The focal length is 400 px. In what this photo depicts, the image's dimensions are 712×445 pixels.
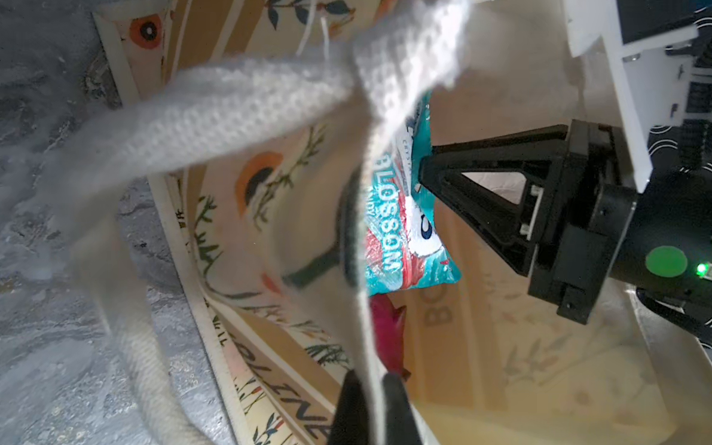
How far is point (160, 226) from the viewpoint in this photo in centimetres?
30.3

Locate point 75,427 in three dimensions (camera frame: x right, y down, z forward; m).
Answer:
(-0.168, 0.115, 0.262)

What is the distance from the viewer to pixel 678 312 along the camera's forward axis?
179mm

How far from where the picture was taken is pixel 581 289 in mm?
171

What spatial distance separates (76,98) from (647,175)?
1.116 ft

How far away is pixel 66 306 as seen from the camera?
10.49 inches

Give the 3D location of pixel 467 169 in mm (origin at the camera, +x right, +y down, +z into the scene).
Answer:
(58, -26, 203)

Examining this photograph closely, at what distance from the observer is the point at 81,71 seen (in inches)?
11.34

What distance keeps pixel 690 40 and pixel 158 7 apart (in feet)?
1.157

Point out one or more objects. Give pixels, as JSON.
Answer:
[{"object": "pink fruit", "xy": [390, 331]}, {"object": "thick cream handle", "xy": [225, 113]}]

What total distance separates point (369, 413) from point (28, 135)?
0.296m

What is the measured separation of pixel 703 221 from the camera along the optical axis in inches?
6.17

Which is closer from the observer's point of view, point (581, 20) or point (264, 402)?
point (581, 20)

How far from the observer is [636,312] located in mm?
225

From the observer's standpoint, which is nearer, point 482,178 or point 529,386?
point 482,178

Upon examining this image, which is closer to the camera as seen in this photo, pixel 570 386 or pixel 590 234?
pixel 590 234

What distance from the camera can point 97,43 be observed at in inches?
11.67

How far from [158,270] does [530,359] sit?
0.262m
